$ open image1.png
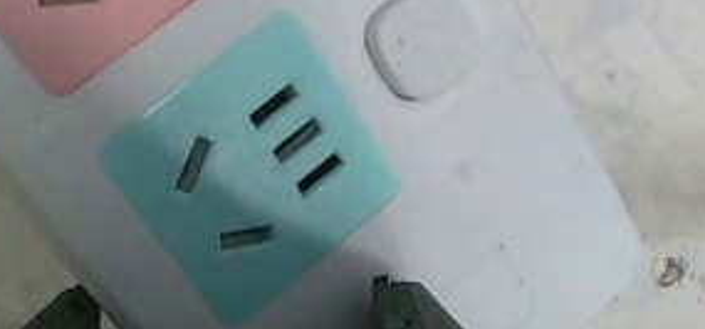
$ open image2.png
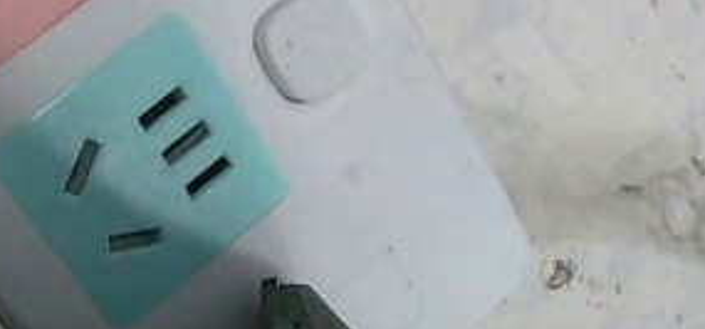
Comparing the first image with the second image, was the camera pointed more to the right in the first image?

no

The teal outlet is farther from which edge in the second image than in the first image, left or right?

right

